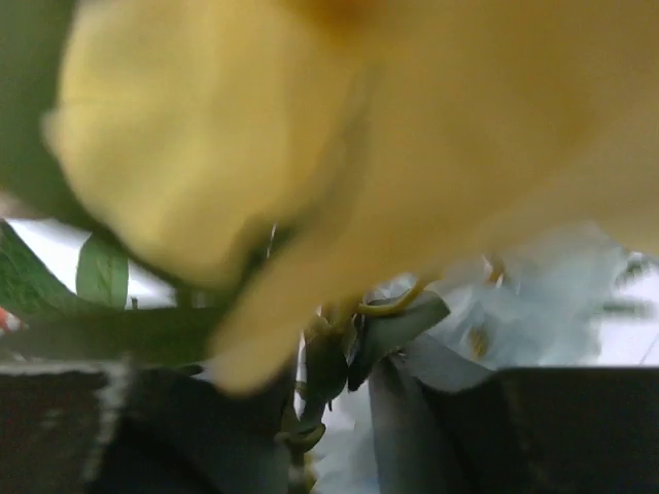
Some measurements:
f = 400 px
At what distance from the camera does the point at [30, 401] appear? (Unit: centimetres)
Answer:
3.3 cm.
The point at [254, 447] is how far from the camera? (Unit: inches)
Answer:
2.5 in.
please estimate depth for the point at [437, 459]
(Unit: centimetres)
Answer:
5.4 cm.
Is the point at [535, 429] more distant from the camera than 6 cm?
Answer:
No.
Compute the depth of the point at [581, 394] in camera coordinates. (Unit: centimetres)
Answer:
3.3 cm.
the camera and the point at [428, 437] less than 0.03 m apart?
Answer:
No.
